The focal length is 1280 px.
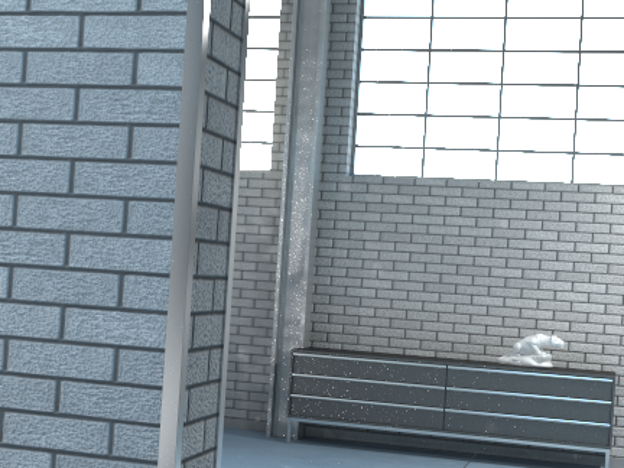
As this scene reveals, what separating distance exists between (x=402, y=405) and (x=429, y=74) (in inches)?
101

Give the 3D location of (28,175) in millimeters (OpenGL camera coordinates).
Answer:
(-563, 116, -2509)

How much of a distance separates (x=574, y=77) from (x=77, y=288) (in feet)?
25.3

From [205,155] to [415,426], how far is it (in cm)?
684

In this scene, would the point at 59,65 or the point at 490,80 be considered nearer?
the point at 59,65

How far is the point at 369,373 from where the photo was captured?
30.2 ft

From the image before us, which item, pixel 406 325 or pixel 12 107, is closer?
pixel 12 107

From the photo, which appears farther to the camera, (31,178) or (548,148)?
(548,148)

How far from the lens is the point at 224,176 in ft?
8.67

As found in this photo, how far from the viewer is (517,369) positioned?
8.95m

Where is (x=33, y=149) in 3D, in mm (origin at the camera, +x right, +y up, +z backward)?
(-551, 168, -2509)

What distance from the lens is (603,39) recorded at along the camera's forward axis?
9.65 meters

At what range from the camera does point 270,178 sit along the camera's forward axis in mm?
9962

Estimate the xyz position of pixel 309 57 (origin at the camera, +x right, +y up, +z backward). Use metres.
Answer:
(-0.02, 1.33, -9.71)

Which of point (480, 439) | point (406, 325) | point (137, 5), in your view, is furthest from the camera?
point (406, 325)

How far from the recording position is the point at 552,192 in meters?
9.49

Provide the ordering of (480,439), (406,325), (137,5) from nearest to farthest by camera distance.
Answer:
(137,5), (480,439), (406,325)

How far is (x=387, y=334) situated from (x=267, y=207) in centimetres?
135

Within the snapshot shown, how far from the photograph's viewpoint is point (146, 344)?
96.0 inches

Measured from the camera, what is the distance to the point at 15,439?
249 centimetres

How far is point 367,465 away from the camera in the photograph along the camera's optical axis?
849cm

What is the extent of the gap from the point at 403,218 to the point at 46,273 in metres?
7.33

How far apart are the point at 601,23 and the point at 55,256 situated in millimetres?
7798
